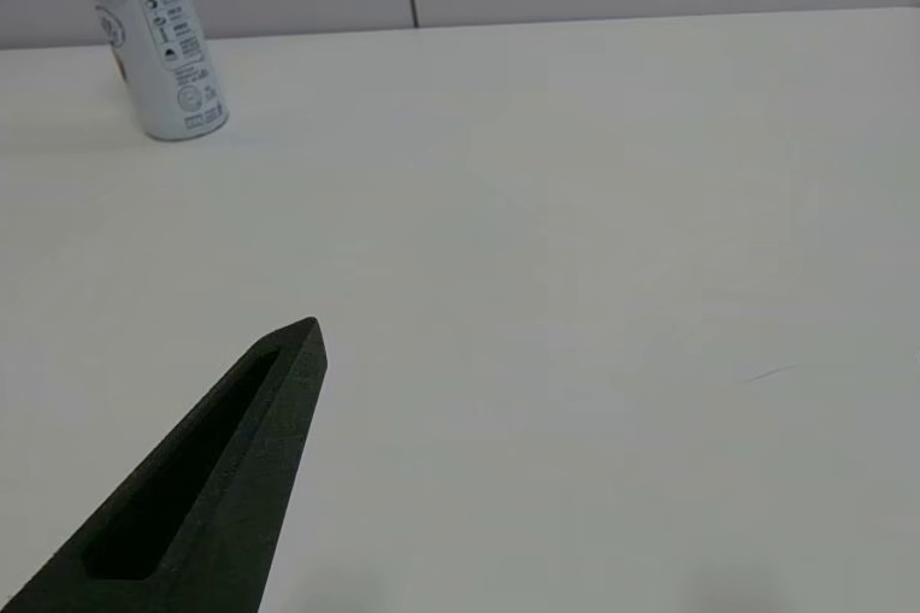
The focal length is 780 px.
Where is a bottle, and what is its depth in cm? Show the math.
Location: (148, 21)
Endpoints: (111, 46), (196, 13)
Apparent size = sqrt((196 - 111)^2 + (46 - 13)^2) = 91 px
Actual size: about 4.7 cm
Depth = focal length * actual size / apparent size = 780 * 4.7 / 91 = 40.3 cm
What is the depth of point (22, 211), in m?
0.397
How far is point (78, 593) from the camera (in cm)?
7.5
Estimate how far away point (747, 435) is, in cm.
24.3
